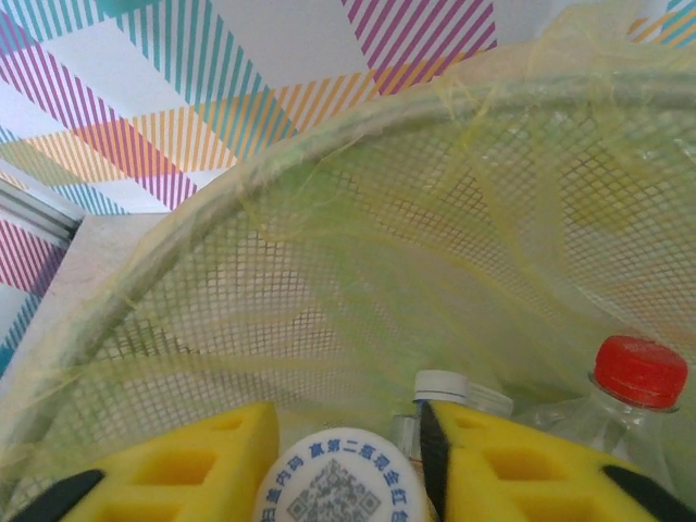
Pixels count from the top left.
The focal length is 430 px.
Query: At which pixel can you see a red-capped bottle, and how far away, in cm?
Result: x=641, y=371, 16.7cm
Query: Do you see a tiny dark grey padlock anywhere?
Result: No
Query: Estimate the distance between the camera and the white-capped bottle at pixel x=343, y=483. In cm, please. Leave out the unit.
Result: 6.9
